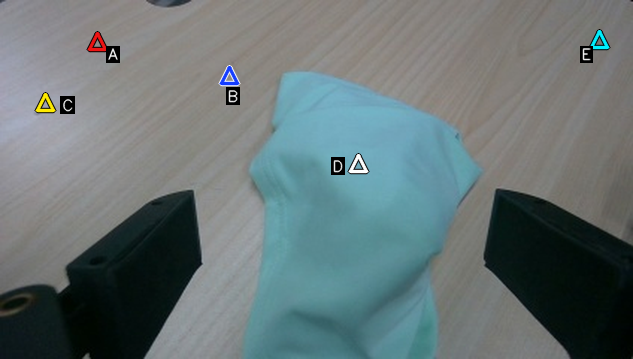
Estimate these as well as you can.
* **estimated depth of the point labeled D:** 0.145 meters.
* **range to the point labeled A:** 0.241 meters.
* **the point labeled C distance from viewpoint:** 0.216 meters.
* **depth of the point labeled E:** 0.266 meters.
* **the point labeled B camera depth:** 0.232 meters.
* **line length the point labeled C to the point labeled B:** 0.123 meters.
